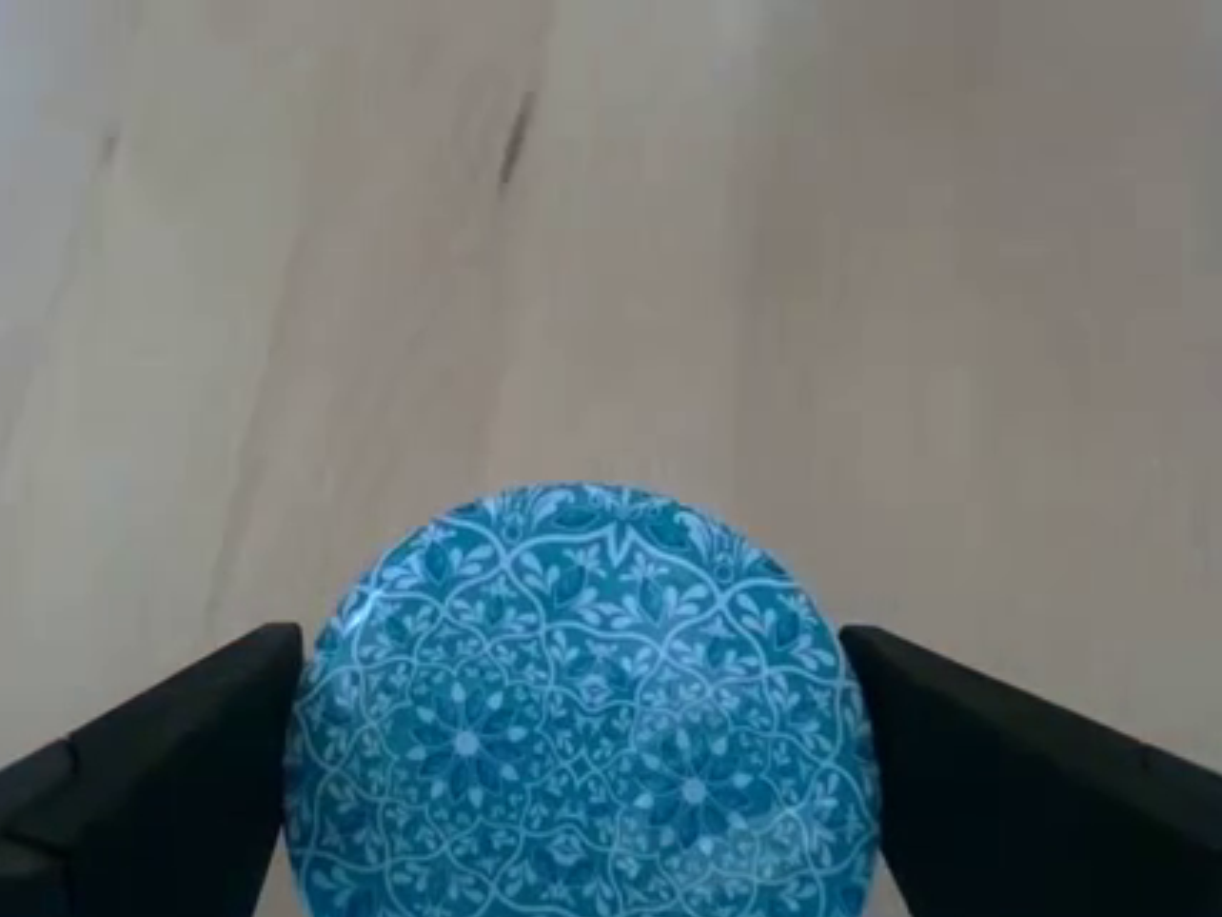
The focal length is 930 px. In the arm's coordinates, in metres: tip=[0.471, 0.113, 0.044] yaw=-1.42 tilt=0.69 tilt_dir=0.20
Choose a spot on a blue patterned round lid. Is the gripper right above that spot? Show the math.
Blue patterned round lid: pixel (586, 744)
Going straight down, the gripper lands at: (582, 667)
Gap right in the picture ≈ -0.001 m
Gap up in the picture ≈ -0.010 m
Picture right, in the arm's axes = (cos(yaw), sin(yaw)) = (cos(-1.42), sin(-1.42)) = (0.150, -0.989)
Picture up, in the arm's axes = (-sin(yaw), cos(yaw)) = (0.989, 0.150)
Move = gap right × picture right + gap up × picture up = -0.001 × (0.150, -0.989) + (-0.010) × (0.989, 0.150) = (-0.010, -0.001) m
Goal = tip + move = (0.471, 0.113) + (-0.010, -0.001) = (0.461, 0.112) m
Distance to move = √((-0.010)² + (-0.001)²) = 0.010 m
Lined up (within 0.02 m)? 0.010 < 0.02, so yes
